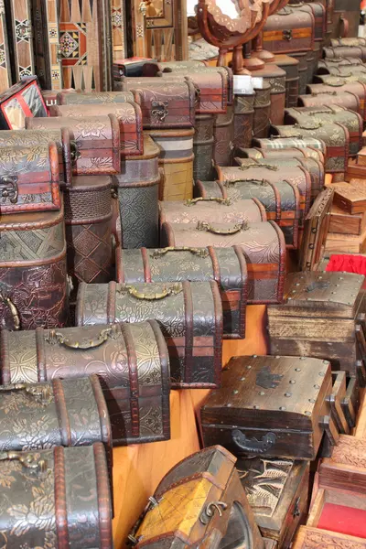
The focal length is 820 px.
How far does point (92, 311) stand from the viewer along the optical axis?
3.33 m

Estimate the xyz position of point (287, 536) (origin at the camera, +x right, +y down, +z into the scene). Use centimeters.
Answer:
(42, 105, 327)

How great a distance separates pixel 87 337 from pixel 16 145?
979 millimetres

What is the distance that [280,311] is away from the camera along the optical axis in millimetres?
4422

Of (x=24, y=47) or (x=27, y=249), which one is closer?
(x=27, y=249)

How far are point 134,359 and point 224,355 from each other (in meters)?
1.34

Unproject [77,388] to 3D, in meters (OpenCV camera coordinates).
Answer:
(-0.35, 0.37, 2.67)

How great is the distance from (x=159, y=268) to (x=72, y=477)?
161 centimetres

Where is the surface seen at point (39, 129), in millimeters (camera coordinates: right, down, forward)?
(-656, -665, 3740)

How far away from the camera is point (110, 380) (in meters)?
2.91

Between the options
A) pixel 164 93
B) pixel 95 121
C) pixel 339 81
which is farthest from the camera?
pixel 339 81

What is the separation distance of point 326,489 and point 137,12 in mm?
4762

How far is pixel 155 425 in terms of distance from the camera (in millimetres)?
3062

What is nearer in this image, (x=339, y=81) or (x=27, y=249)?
(x=27, y=249)

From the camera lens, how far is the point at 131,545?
2.82 m

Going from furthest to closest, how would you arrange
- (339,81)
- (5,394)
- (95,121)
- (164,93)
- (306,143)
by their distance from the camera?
(339,81) > (306,143) > (164,93) > (95,121) > (5,394)

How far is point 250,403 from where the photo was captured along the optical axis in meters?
3.59

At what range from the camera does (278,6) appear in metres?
8.24

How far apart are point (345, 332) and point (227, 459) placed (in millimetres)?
1705

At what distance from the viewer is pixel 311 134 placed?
665 centimetres

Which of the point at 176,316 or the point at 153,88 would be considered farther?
the point at 153,88

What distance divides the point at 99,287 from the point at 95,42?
3071mm

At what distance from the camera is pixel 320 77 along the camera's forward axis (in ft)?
30.0
